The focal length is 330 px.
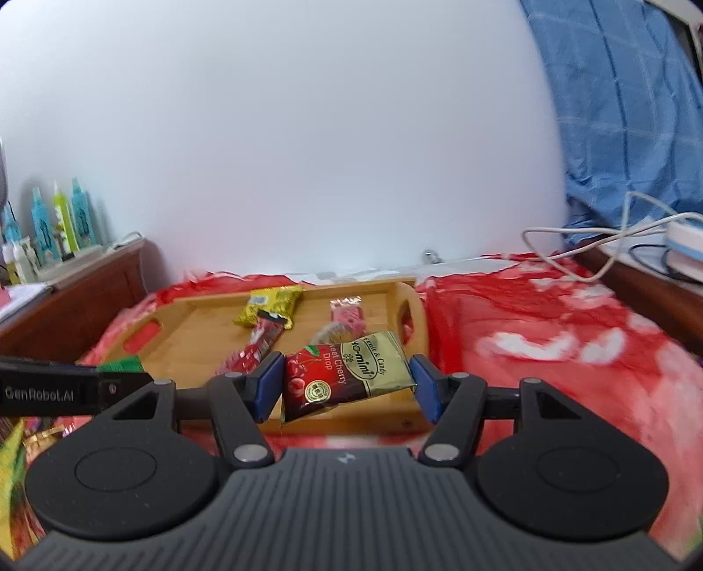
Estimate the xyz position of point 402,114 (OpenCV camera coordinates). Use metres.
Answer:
(0.101, -0.313, 0.556)

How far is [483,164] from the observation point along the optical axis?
22.54 inches

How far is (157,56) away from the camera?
1.731ft

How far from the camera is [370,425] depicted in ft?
0.71

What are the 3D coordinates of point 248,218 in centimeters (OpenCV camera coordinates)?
(-21.0, -13.3, 66.0)

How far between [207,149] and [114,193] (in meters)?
0.31

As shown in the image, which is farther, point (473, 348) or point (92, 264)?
point (92, 264)

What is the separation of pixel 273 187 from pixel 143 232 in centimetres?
37.1

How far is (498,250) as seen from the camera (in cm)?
63.2

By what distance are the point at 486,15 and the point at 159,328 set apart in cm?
81.0

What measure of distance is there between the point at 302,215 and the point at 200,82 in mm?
378

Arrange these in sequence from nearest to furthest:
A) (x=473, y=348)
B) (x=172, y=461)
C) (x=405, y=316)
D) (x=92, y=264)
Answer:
(x=172, y=461), (x=473, y=348), (x=405, y=316), (x=92, y=264)

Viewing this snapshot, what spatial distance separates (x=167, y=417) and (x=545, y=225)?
722 mm

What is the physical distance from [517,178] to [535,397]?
2.042 ft

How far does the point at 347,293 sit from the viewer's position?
44.7 cm

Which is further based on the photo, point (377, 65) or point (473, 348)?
point (377, 65)

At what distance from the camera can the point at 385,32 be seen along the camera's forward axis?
49.4 cm

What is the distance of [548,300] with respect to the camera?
1.267 feet

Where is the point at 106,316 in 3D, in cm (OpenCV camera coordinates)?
(-48.7, 7.0, 52.8)

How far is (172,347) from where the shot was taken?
37.1 centimetres

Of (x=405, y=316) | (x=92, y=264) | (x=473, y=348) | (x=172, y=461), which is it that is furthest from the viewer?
(x=92, y=264)

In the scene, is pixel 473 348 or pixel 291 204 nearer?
pixel 473 348

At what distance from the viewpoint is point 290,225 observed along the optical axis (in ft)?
2.16
